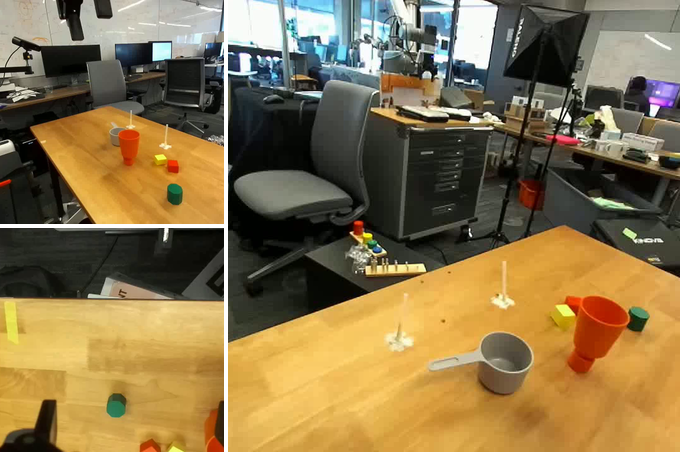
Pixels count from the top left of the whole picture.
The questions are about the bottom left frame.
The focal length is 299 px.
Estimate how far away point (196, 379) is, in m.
0.584
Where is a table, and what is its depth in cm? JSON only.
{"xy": [160, 358], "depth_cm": 58.4}
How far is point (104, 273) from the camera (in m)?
1.273
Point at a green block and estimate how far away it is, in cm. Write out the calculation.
Location: (116, 407)
Edges: (116, 393), (116, 417)
Span in pixels = 417 - 393 = 24 px
Real span: about 4.9 cm
Depth = focal length * real span / span in pixels = 299 * 4.9 / 24 = 61.0 cm
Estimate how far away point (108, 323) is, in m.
0.582
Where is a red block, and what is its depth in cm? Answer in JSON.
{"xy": [150, 450], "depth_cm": 62.8}
